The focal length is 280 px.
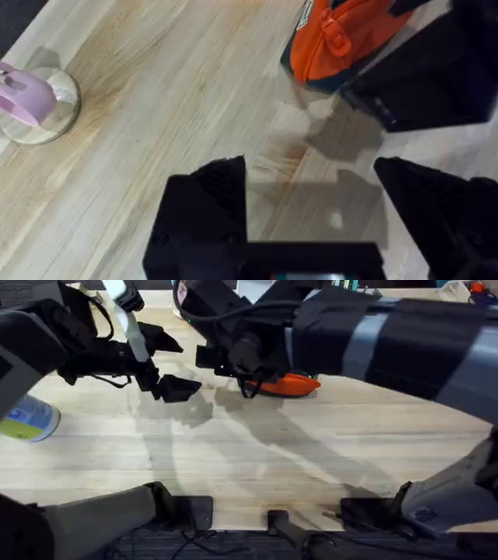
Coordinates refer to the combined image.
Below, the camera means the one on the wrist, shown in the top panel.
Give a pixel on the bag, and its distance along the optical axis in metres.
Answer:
(343, 39), 0.259 metres

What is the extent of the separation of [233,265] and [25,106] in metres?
0.285

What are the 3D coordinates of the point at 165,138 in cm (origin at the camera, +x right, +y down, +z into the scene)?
(-9.5, -0.5, 33.5)

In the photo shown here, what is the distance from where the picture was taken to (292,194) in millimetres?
310

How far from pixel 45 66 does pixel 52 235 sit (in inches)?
8.45

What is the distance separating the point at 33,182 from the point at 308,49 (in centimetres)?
34.6

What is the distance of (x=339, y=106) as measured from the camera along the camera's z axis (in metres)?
0.328

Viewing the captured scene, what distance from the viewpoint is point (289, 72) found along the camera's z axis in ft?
1.124

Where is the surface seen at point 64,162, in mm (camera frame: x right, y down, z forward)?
(-218, 23, 338)

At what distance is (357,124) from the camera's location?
12.68 inches

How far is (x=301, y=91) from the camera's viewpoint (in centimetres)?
33.6

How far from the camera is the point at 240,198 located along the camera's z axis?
130mm

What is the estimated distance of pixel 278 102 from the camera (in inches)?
13.19

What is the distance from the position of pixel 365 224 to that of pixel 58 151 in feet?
1.187

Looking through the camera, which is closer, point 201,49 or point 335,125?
point 335,125

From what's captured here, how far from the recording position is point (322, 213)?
30.3 cm

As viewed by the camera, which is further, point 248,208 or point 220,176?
point 248,208

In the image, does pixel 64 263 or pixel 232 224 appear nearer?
pixel 232 224
